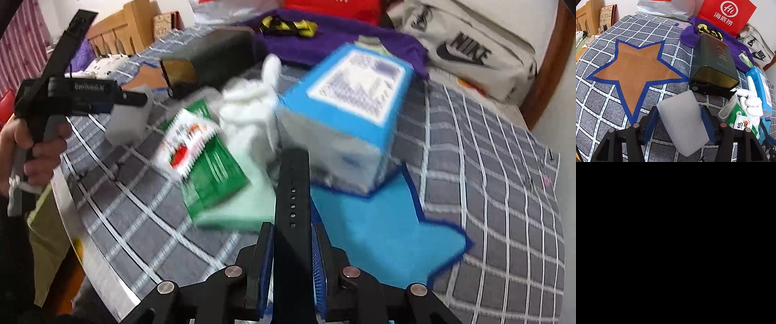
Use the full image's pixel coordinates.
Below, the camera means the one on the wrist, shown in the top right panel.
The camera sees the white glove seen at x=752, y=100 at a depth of six inches.
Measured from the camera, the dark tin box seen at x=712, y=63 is five inches away.
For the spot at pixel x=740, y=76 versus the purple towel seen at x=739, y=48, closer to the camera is the spot at pixel x=740, y=76.
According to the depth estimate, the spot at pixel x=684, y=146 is four inches from the camera.
